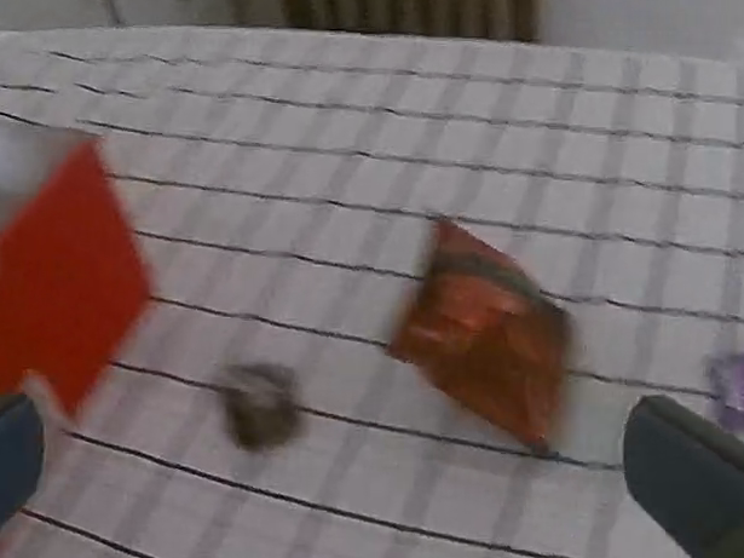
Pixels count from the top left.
Q1. Tell me the distance from the camera to the orange-red snack bag. Answer in inches.
A1. roughly 13.2 in

Q2. Any idea how wide the orange-red snack bag is? Answer in inches.
A2. roughly 2.8 in

Q3. At what distance from the camera does the red-and-white box appear? Answer in inches.
A3. roughly 15.6 in

Q4. From this vantage point, how far off is the small purple wrapped sweet? Answer in inches.
A4. roughly 13.7 in

Q5. distance between the small purple wrapped sweet @ (742, 389) and the red-and-white box @ (67, 300)? Answer in inches.
A5. roughly 11.8 in

Q6. How far is the small dark round snack from where the picture was taken? Answer in inches.
A6. roughly 14.5 in

